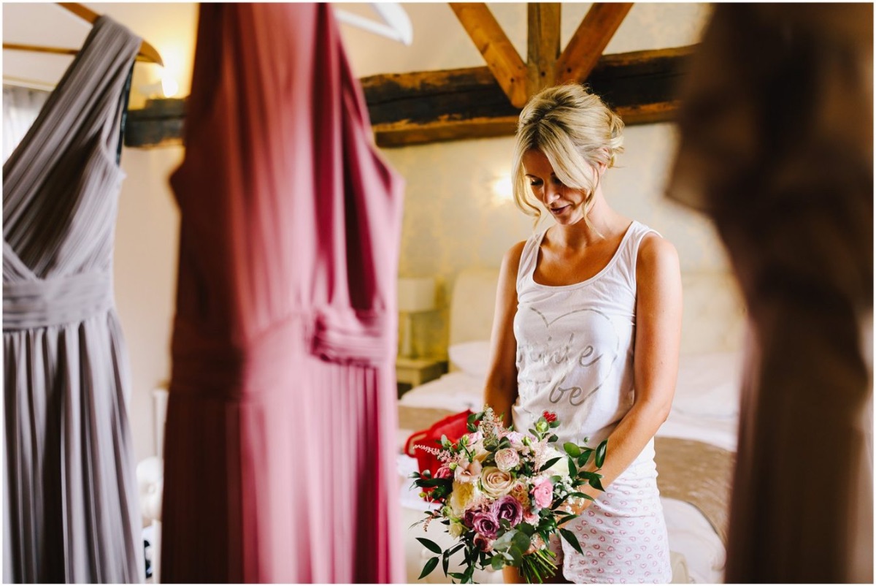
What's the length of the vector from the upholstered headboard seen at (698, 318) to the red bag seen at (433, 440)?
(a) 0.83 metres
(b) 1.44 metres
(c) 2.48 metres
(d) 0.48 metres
(c)
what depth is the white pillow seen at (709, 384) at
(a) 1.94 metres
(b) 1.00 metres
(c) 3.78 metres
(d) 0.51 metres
(c)
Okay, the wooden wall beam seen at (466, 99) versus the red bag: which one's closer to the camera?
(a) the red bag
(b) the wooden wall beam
(a)
